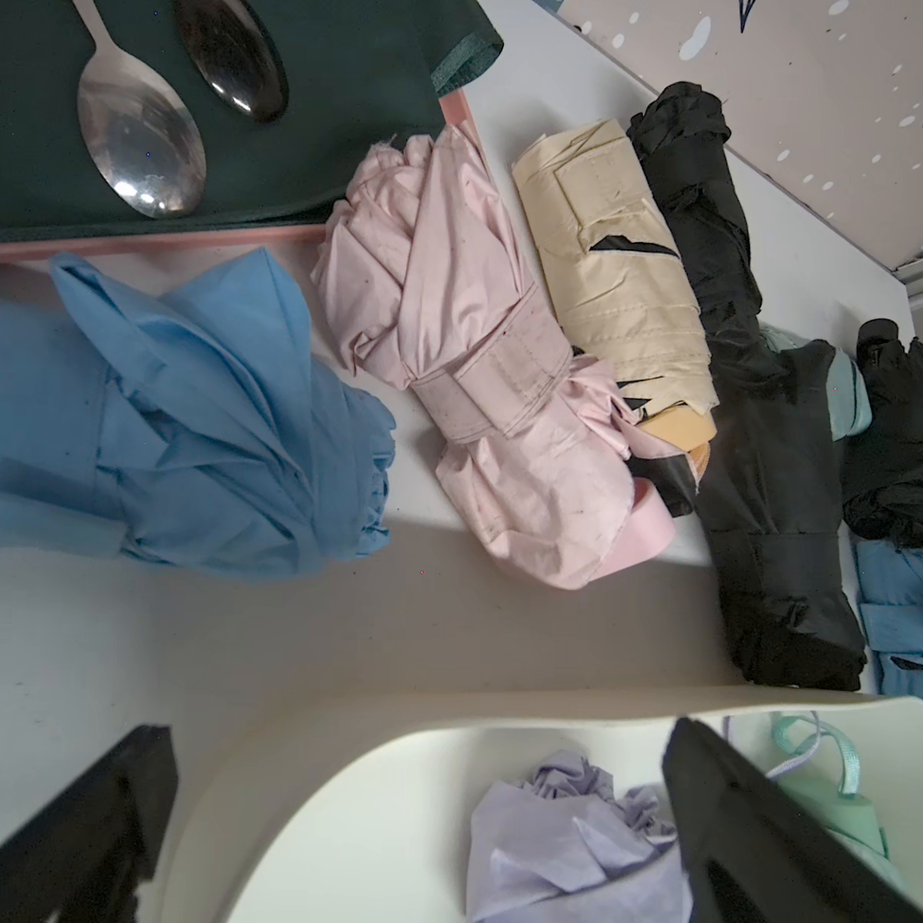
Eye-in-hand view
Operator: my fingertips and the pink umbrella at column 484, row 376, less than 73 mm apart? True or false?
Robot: false
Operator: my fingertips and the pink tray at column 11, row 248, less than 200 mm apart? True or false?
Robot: true
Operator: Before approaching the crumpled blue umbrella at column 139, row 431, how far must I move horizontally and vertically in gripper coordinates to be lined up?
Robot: left 67 mm; up 37 mm
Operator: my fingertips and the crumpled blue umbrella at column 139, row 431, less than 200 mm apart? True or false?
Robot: true
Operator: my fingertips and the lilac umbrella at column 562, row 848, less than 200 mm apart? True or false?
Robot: true
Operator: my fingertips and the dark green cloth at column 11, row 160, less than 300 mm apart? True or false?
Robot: true
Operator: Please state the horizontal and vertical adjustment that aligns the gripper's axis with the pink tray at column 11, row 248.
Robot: left 122 mm; up 69 mm
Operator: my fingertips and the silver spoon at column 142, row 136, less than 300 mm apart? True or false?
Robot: true
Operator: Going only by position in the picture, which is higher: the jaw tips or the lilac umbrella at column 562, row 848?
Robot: the jaw tips
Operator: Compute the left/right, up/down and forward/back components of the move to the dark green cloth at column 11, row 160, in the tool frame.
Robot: left 128 mm; up 91 mm; forward 121 mm
